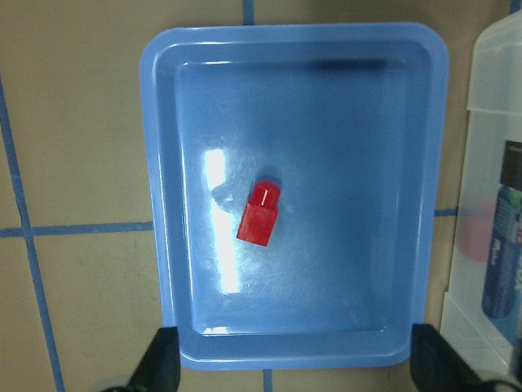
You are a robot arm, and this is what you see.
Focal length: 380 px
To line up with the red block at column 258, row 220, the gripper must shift left.
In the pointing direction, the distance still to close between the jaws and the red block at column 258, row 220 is 0.191 m.
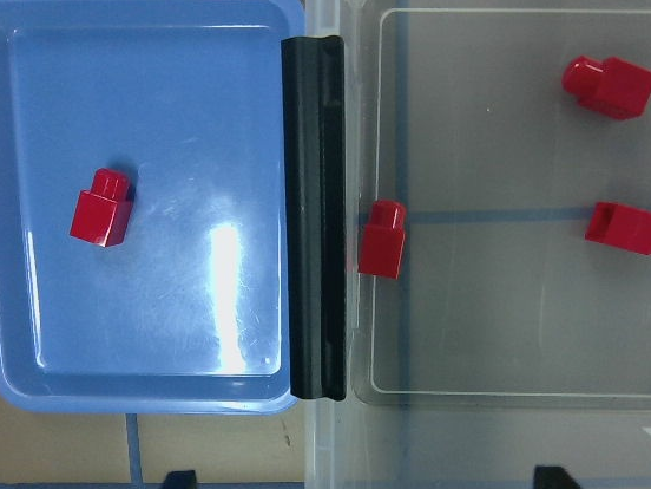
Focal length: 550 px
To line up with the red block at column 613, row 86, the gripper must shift right.
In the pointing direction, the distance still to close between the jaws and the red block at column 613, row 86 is 0.249 m.
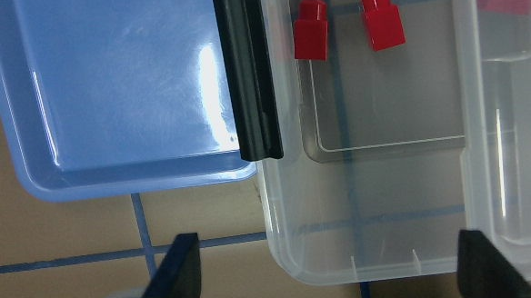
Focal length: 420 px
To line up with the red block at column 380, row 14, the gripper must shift right.
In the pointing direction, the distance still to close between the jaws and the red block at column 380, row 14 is 0.241 m.
